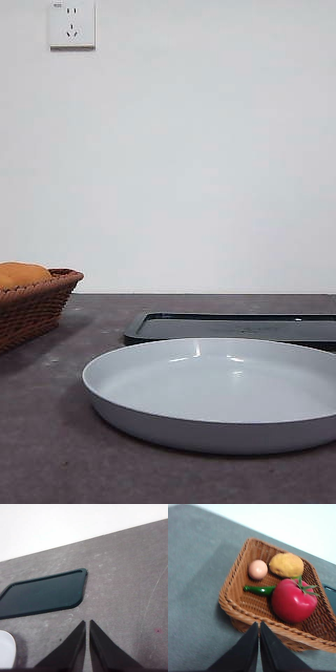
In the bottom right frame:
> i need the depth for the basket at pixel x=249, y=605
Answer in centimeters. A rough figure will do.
Roughly 30 centimeters from the viewpoint.
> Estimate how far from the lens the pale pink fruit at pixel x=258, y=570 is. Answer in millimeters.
Roughly 340 millimeters.
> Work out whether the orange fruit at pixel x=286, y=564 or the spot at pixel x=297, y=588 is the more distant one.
The orange fruit at pixel x=286, y=564 is farther.
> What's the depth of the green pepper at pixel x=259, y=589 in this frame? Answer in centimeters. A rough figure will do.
Its depth is about 31 centimeters.
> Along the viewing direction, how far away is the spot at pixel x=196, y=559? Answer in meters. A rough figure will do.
Its depth is about 0.36 meters.
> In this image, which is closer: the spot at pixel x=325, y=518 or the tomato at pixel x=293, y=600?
Going with the tomato at pixel x=293, y=600.
